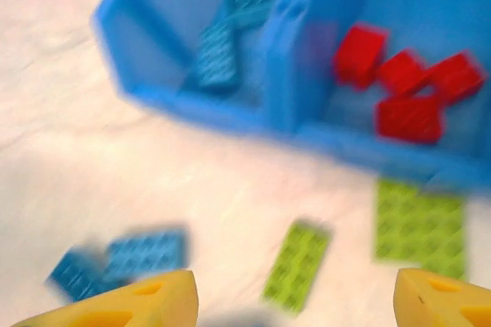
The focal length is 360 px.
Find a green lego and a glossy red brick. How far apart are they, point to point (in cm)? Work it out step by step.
Green lego: at (294, 272), depth ≈ 27.3 cm
Glossy red brick: at (401, 75), depth ≈ 29.3 cm
Offset in the image plane ≈ 17.7 cm
Depth offset = 29.3 - 27.3 = 2.0 cm
Straight-line distance = √(offset in the image plane² + depth offset²) = √(17.7² + 2.0²) = 17.8 cm
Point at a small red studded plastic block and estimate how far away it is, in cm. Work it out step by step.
Location: (359, 57)
Edge pixels: (350, 83), (368, 26)
Span in the image = √((368 - 350)² + (83 - 26)²) = 60 px
Physical span ≈ 5.0 cm
Distance = focal length × physical span / span in the image = 360 × 5.0 / 60 = 30.0 cm
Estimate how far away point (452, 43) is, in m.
0.313
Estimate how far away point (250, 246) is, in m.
0.297
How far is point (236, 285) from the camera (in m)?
0.289
